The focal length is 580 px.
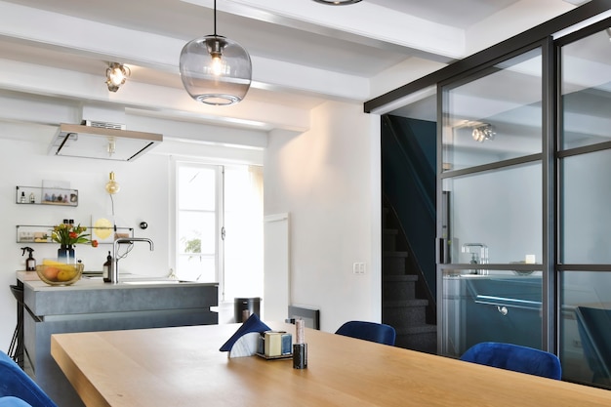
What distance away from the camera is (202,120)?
22.1 feet

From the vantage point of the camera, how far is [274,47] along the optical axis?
4.45 m

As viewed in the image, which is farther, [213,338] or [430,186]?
[430,186]

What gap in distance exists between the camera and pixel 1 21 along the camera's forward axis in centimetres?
357

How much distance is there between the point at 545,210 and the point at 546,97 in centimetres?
68

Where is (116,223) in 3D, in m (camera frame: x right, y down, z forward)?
(-2.48, 0.27, 7.60)

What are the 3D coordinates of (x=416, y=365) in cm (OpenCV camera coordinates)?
(38, 55, 197)

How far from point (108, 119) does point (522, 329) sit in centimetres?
408

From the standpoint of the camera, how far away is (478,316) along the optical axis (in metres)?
3.97

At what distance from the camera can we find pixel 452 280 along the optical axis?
13.8 ft

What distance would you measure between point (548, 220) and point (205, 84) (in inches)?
86.4

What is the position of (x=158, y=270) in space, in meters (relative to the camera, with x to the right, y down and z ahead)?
(-2.01, 0.92, 7.91)

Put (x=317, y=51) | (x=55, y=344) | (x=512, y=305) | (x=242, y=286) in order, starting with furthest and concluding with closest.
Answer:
(x=242, y=286), (x=317, y=51), (x=512, y=305), (x=55, y=344)

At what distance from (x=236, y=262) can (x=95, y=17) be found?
18.0ft

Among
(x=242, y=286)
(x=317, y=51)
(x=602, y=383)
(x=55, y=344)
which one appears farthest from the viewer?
(x=242, y=286)

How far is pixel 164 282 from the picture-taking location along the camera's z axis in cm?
423

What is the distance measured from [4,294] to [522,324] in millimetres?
5947

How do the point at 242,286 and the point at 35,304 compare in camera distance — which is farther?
the point at 242,286

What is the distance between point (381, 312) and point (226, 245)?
402 centimetres

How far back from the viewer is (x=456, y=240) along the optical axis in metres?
4.18

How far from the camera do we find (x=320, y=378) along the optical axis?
1739 millimetres

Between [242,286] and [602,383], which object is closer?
[602,383]

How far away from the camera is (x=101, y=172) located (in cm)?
755
